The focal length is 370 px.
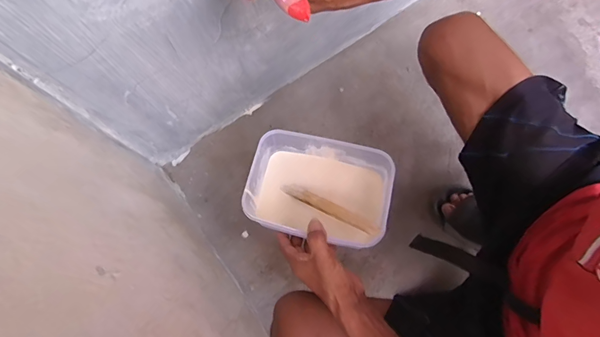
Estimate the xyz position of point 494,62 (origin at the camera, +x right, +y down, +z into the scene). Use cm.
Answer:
(28.2, -15.4, 52.9)

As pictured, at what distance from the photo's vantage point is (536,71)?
865 millimetres

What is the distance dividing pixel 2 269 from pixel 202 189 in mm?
576

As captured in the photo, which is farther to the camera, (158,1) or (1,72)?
(158,1)

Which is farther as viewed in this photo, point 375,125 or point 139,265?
point 375,125

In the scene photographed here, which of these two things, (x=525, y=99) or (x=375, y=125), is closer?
(x=525, y=99)

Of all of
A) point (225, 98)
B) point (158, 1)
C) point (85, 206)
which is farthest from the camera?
point (225, 98)

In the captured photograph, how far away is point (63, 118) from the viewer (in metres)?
0.444

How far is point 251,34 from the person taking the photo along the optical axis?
1.974 ft

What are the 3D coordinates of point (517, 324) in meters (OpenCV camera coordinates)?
(0.275, 0.198, 0.462)

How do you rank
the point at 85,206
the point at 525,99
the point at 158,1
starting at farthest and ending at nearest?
the point at 525,99 → the point at 158,1 → the point at 85,206

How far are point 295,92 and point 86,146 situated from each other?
1.552ft

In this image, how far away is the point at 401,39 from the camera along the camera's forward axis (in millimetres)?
839

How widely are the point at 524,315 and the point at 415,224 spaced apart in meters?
0.340

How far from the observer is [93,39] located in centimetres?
42.6

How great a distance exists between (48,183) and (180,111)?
1.195 feet

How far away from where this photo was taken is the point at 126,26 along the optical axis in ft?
1.443

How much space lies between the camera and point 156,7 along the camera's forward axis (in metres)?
0.443

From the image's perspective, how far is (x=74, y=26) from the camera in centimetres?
39.9

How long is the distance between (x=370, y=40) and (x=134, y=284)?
707 mm

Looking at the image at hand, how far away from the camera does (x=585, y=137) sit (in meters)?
0.509

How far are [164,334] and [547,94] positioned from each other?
58.7 cm

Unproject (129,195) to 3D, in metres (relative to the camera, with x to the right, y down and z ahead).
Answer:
(-0.228, 0.036, 0.490)
